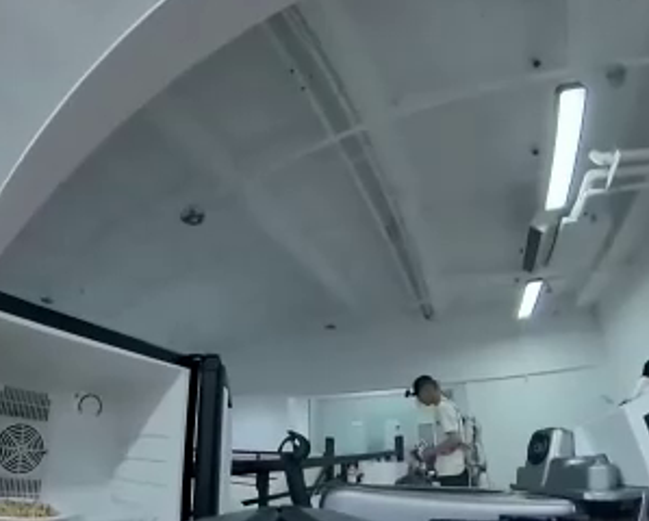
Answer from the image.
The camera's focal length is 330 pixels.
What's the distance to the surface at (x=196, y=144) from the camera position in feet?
approx. 9 feet

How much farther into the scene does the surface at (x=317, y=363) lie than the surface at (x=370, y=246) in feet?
approx. 4 feet

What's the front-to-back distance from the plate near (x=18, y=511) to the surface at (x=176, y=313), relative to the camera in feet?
approx. 15 feet

